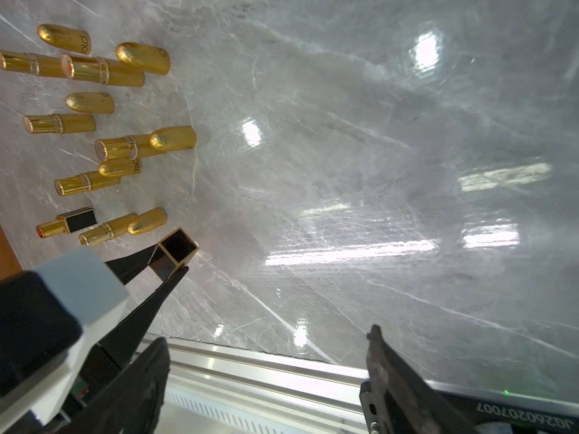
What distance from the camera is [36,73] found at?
0.223m

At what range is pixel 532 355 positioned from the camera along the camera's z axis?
6.35 inches

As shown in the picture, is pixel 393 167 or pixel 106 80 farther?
pixel 106 80

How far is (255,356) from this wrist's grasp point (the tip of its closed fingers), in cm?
20.2

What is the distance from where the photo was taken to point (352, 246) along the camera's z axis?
0.608 ft

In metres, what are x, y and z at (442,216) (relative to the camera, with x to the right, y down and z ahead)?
(0.091, -0.001, 0.156)

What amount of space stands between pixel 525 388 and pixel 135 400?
223 mm

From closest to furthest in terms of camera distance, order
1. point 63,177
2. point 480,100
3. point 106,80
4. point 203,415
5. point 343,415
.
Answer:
1. point 480,100
2. point 106,80
3. point 343,415
4. point 63,177
5. point 203,415

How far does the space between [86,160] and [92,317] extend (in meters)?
0.304

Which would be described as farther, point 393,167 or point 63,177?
point 63,177

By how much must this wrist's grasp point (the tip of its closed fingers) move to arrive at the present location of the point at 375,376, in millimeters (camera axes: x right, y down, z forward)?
(41, 9, 4)

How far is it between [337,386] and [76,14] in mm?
430

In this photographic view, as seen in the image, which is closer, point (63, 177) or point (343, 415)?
point (343, 415)

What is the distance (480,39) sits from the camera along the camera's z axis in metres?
0.125

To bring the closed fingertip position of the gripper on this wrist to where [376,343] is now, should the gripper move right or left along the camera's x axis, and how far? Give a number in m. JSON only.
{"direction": "right", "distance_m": 0.041}

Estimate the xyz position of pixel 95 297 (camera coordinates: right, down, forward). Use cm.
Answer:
(-7.5, 2.9, 8.8)

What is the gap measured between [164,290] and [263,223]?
3.61 inches

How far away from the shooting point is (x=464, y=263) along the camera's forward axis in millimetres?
160

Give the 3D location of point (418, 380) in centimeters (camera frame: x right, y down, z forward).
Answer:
(3.8, 4.5, 7.7)

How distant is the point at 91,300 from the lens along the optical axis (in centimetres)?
8.6

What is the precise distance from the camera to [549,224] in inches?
5.45

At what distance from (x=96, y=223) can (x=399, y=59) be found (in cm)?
39.9

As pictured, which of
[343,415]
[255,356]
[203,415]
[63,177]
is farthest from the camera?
[203,415]

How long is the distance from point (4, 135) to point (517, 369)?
2.303 feet

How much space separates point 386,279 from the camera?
0.599 ft

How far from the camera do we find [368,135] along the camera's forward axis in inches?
6.21

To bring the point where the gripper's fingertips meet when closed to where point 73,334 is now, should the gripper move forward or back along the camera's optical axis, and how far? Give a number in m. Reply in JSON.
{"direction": "back", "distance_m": 0.018}
